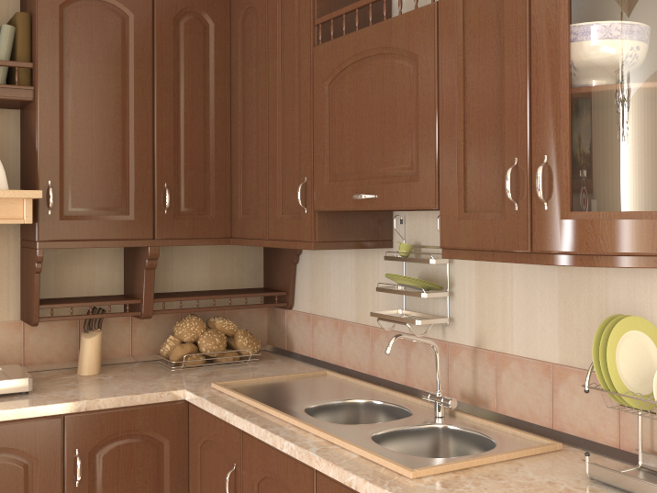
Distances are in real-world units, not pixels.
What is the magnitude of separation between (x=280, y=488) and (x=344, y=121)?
102cm

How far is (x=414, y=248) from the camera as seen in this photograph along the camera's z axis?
258 centimetres

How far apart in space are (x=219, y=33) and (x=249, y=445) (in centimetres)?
153

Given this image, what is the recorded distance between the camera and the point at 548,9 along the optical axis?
1678 millimetres

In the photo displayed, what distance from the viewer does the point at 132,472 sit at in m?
2.55

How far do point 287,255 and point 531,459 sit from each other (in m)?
1.55

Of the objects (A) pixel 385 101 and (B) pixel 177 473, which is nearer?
(A) pixel 385 101

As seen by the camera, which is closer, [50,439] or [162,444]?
[50,439]

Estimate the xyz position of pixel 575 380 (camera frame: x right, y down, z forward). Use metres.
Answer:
(0.60, 0.33, 2.03)

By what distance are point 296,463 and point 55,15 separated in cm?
168

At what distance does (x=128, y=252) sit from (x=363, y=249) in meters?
0.91

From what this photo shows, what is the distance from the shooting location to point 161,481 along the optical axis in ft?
8.56

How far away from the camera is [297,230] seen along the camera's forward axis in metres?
2.59

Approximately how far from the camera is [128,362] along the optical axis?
10.2 ft

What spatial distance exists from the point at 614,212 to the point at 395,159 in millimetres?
667

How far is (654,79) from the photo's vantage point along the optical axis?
160 cm

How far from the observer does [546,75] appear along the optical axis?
1.69 m

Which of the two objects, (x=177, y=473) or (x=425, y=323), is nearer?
(x=425, y=323)

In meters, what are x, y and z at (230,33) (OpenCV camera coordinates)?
(-0.37, -0.80, 3.02)

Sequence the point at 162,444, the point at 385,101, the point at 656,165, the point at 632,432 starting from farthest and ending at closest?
1. the point at 162,444
2. the point at 385,101
3. the point at 632,432
4. the point at 656,165

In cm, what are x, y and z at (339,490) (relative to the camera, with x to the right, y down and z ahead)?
(2, 55, 185)

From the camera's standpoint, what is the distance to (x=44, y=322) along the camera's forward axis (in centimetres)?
297

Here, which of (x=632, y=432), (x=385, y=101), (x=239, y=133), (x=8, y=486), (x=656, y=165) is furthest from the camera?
(x=239, y=133)
